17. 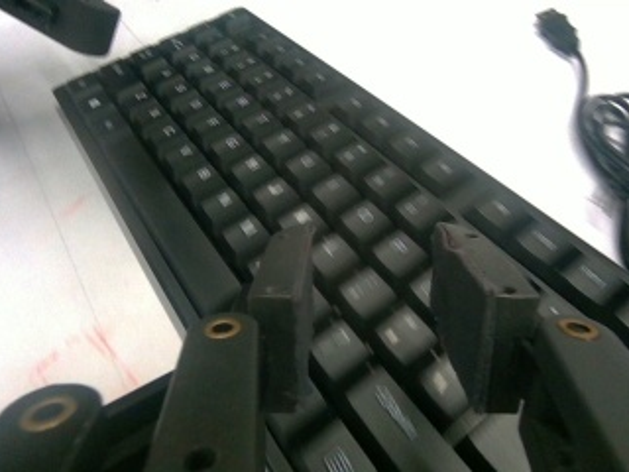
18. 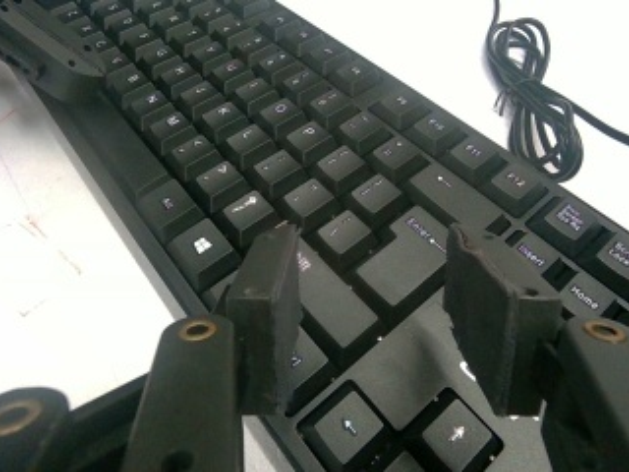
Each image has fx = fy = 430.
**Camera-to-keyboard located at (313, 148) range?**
6.4 inches

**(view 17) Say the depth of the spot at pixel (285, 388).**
3.0 inches

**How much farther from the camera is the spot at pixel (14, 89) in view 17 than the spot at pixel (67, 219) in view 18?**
4.0 inches

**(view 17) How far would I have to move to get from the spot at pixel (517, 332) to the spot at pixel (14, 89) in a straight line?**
12.7 inches

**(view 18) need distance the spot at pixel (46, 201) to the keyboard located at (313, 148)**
4.5 inches

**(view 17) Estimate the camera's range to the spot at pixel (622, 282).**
5.2 inches

